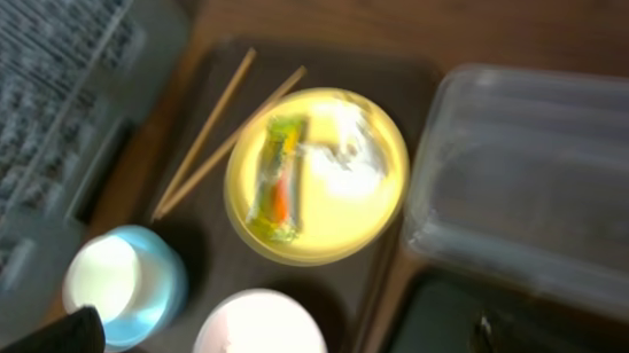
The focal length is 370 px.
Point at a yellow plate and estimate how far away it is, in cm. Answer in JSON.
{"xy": [342, 221], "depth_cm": 38.1}
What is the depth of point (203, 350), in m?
0.348
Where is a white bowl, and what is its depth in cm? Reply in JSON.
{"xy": [261, 321], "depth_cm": 36.6}
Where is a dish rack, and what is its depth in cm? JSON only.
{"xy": [2, 174], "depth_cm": 49.7}
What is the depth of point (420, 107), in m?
0.391
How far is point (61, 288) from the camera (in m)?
0.471
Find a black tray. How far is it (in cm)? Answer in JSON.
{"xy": [332, 288], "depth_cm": 36.7}
